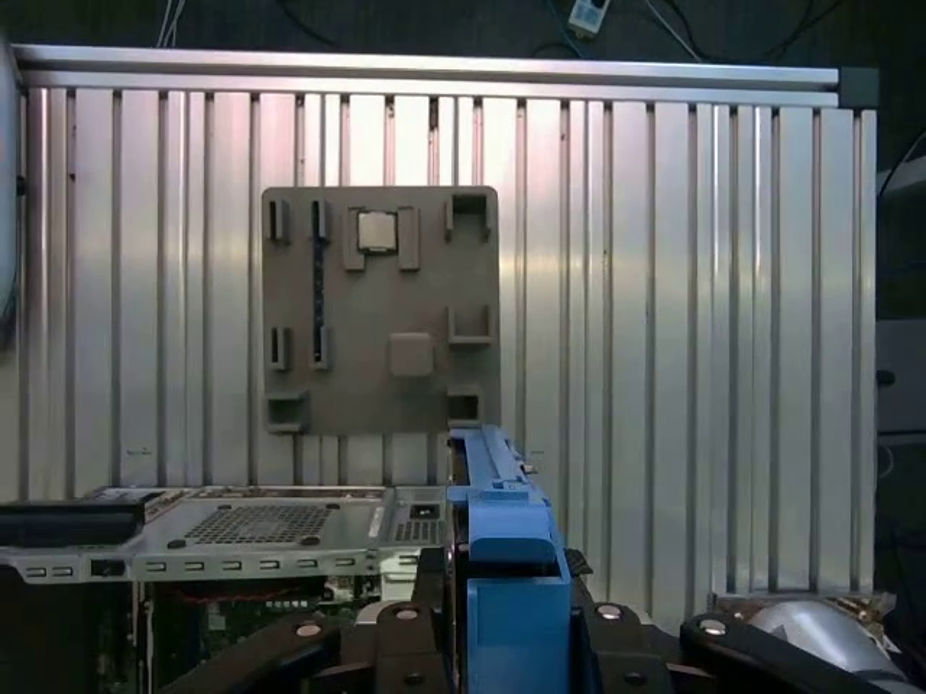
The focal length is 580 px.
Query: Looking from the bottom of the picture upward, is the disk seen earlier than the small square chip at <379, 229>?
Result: yes
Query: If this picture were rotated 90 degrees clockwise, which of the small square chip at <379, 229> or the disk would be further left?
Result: the disk
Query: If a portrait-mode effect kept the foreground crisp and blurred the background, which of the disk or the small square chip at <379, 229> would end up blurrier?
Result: the small square chip
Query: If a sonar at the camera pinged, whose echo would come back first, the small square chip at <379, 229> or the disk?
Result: the disk
